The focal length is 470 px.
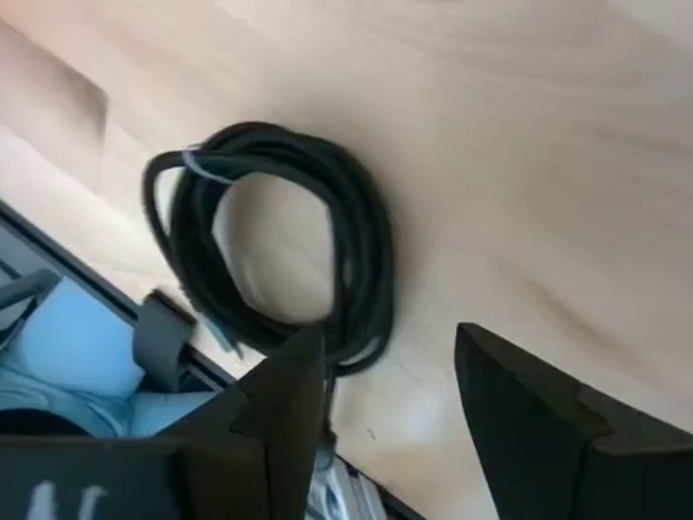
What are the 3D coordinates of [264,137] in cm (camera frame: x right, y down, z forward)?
(-2.4, -3.6, 13.7)

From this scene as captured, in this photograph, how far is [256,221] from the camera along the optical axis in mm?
162

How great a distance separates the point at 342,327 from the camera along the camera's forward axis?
16.0cm

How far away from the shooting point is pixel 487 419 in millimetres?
87

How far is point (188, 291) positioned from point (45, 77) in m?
0.094

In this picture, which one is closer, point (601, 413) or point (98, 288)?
point (601, 413)

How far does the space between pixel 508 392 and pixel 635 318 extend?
0.223 feet

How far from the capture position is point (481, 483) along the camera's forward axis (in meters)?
0.180

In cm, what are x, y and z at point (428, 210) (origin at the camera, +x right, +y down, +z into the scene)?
(2.3, -1.4, 13.3)

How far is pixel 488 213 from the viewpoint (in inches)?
4.98

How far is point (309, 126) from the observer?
0.443 feet

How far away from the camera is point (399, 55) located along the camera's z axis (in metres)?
0.116

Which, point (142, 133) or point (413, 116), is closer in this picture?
point (413, 116)

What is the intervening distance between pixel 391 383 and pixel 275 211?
0.076 m

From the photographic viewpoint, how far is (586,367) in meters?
0.137

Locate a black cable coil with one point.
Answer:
(269, 237)

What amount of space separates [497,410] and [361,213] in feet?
0.235

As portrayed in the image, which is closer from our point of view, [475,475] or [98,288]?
[475,475]
